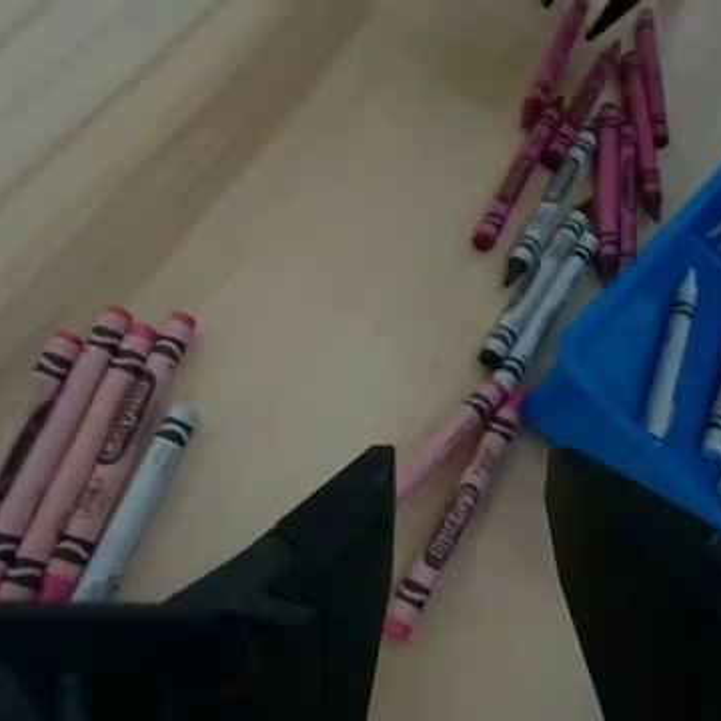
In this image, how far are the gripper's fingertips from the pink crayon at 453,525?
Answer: 0.093 meters.
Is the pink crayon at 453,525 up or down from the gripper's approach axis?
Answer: Down.
